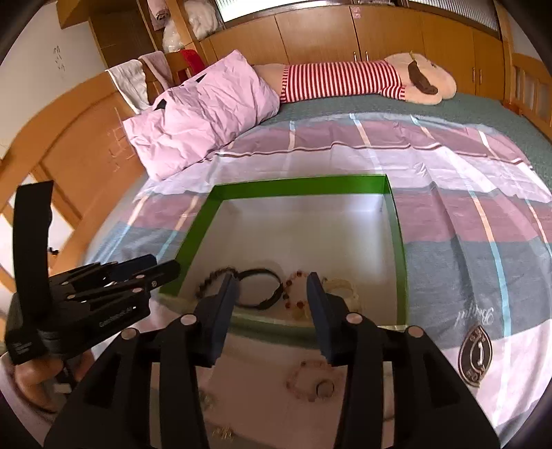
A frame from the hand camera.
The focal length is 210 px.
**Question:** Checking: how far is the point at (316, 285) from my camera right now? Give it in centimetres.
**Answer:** I'd say 10.4 cm.

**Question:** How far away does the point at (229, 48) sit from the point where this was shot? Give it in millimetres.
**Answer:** Around 846 mm.

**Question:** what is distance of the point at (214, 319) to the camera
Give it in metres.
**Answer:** 0.079 m, roughly.

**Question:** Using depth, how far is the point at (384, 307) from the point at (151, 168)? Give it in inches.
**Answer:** About 27.1 in, straight-line.

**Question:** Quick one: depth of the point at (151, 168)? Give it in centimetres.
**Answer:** The point at (151, 168) sits about 57.8 cm away.

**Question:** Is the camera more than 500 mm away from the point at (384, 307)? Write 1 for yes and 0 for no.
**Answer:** 0

